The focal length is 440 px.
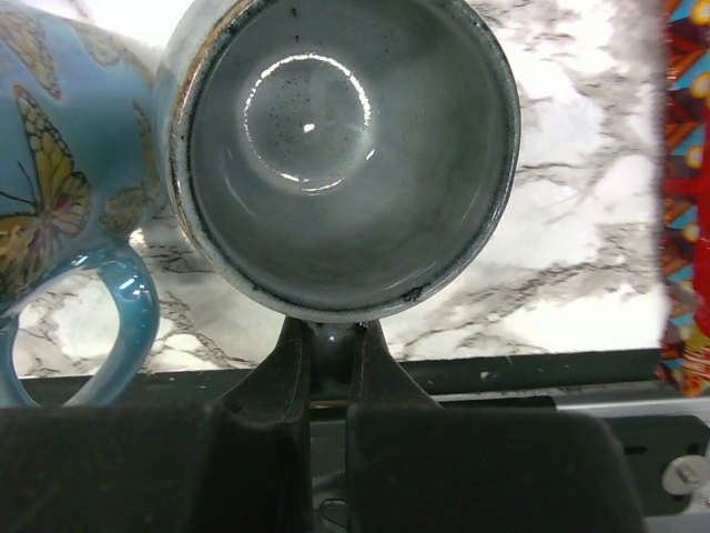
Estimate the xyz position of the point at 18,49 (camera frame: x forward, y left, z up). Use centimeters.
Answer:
(10.0, 7.9, 5.1)

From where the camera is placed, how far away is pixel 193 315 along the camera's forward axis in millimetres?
214

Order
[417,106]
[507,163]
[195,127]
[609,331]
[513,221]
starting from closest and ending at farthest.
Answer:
[195,127]
[507,163]
[417,106]
[513,221]
[609,331]

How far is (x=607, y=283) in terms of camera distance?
21.5cm

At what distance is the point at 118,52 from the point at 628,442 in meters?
0.307

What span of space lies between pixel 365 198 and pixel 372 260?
0.093 feet

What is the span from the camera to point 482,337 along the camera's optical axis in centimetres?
22.4

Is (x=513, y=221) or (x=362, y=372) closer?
(x=362, y=372)

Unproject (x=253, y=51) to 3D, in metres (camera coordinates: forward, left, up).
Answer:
(0.131, 0.032, 0.066)

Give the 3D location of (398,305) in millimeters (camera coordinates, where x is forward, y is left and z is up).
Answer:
(113, -11, -10)

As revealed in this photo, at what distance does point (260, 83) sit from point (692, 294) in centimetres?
20.9

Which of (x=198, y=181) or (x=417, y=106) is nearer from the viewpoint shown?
(x=198, y=181)

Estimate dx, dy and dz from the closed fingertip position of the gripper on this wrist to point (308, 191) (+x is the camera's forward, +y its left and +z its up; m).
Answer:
(0.006, 0.011, 0.047)

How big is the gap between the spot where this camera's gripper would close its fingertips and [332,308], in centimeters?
4.0

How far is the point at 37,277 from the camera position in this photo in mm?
105

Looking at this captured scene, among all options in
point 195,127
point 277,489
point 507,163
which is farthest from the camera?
point 507,163

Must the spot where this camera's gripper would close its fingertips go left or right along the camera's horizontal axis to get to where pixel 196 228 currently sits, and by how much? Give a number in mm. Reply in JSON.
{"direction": "left", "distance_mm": 28}

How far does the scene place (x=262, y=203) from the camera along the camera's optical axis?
142 millimetres

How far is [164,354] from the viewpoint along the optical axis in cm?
22.2

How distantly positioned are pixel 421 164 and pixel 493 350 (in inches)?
5.05

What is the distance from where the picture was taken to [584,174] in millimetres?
195

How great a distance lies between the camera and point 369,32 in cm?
12.4

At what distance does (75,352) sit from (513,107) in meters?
0.230

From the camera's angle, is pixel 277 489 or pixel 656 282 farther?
pixel 656 282

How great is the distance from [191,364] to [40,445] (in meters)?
0.205

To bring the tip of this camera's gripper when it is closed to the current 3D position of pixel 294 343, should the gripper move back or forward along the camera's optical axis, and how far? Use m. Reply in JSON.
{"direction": "back", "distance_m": 0.038}

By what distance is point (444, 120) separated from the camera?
4.98 inches
